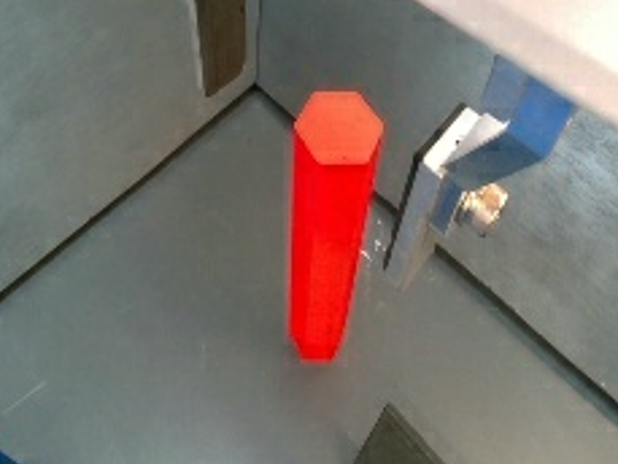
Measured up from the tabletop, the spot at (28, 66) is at 3.3 inches.
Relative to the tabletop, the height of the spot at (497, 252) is 1.0 inches.
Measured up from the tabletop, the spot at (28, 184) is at 1.6 inches.
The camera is 11.1 inches above the tabletop.
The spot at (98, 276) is 0.0 inches above the tabletop.
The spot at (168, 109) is 1.0 inches above the tabletop.
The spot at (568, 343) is 0.6 inches above the tabletop.
